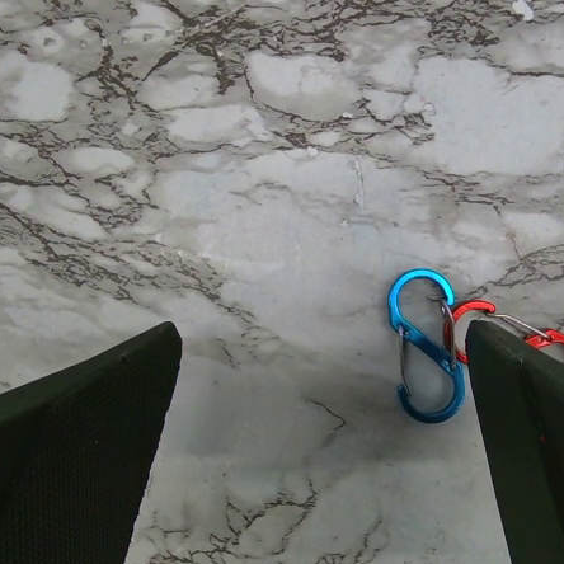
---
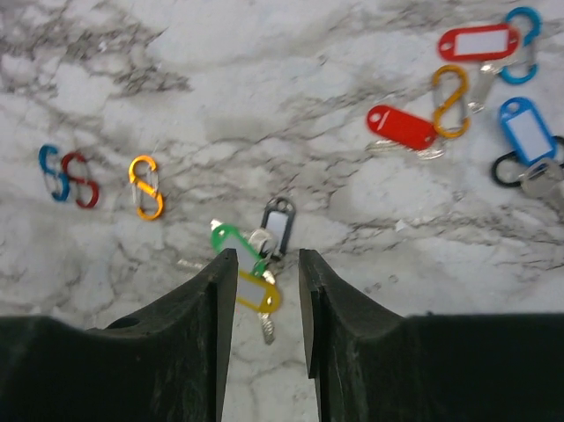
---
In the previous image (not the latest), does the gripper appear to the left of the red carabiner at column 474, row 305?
Yes
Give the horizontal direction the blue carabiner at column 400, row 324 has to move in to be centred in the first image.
Left
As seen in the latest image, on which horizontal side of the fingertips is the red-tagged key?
Right
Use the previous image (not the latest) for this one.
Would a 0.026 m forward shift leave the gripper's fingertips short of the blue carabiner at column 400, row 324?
No
